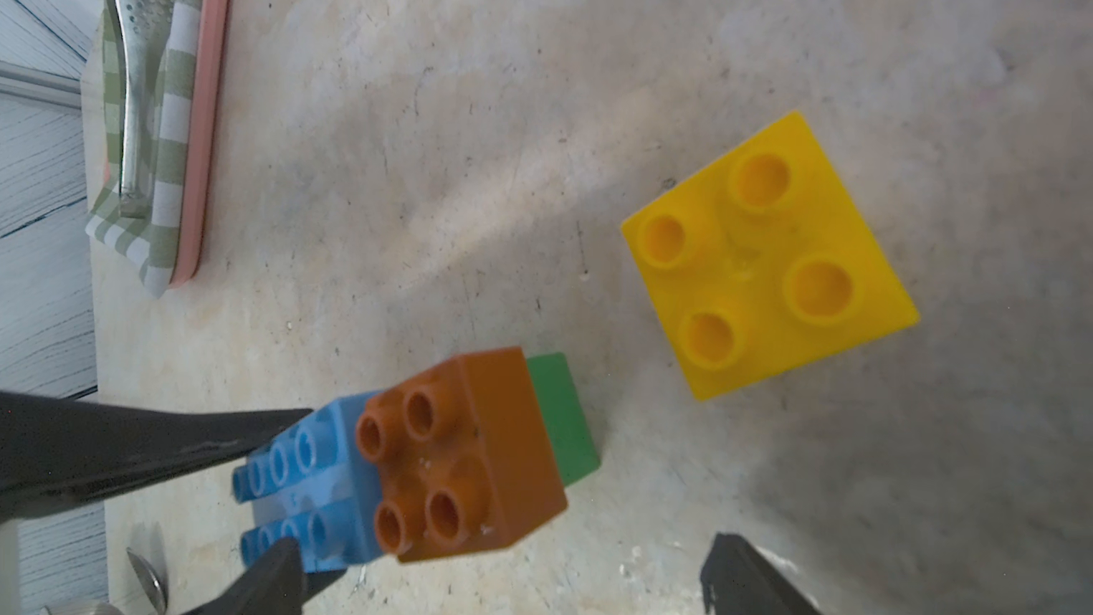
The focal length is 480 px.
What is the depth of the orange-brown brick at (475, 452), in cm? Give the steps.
Real span ≈ 3.3 cm
Edge pixels: (381, 481), (545, 432)
Span in the image = √((545 - 381)² + (481 - 432)²) = 171 px
Distance from the camera = focal length × real span / span in the image = 480 × 3.3 / 171 = 9.3 cm
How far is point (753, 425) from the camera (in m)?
0.105
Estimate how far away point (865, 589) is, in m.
0.092
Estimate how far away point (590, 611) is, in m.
0.131
